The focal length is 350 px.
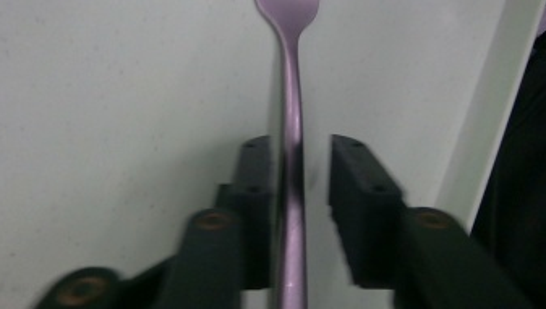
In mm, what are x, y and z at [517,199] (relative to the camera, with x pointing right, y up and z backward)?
(131, -24, -188)

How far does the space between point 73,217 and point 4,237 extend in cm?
1.6

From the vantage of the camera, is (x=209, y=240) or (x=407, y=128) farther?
(x=407, y=128)

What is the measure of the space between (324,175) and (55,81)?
0.082 meters

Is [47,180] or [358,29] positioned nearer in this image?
[47,180]

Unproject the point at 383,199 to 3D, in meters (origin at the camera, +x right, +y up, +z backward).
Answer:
(0.023, -0.009, -0.074)

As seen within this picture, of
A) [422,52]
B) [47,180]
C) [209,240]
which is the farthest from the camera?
[422,52]

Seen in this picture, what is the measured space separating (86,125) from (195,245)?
0.056m

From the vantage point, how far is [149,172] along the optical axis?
0.337 ft

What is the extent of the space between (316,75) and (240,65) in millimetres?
27

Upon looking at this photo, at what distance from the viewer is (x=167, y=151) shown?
104 millimetres

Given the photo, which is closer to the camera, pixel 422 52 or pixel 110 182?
pixel 110 182

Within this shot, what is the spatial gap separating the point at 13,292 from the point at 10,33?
6.7cm

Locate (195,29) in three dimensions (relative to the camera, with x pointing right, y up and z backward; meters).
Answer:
(-0.024, 0.038, -0.106)

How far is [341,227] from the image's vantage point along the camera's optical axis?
0.090 meters

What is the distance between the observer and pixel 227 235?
65mm

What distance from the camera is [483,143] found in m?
0.137

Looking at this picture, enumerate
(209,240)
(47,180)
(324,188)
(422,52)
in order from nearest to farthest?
(209,240) < (47,180) < (324,188) < (422,52)

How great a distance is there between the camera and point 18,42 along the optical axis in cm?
9.0

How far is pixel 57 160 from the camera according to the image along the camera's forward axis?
0.308 feet

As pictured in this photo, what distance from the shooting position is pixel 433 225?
0.068 metres

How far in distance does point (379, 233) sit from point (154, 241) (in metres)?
0.064

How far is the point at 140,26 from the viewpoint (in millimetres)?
100
